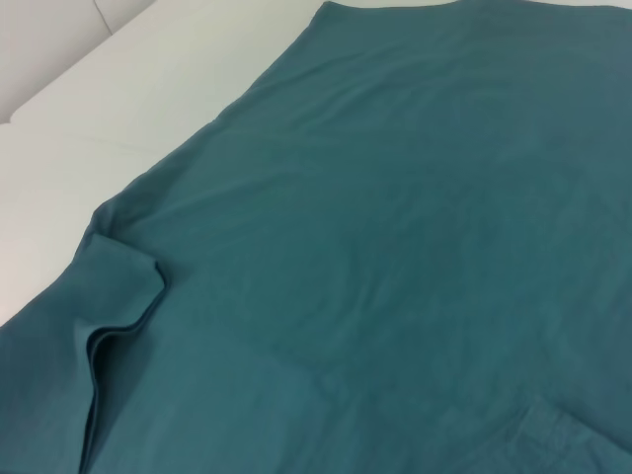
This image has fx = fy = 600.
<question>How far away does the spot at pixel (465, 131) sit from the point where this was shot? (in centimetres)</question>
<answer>50.4 cm</answer>
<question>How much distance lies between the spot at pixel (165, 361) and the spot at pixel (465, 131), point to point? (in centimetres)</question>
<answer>30.2 cm</answer>
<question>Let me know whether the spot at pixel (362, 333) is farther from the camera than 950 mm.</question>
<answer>no</answer>
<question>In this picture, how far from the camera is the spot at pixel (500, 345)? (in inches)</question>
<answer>13.8 in</answer>
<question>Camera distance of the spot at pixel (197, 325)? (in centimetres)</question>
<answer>43.1 cm</answer>
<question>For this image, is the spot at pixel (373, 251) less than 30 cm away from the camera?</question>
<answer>no</answer>
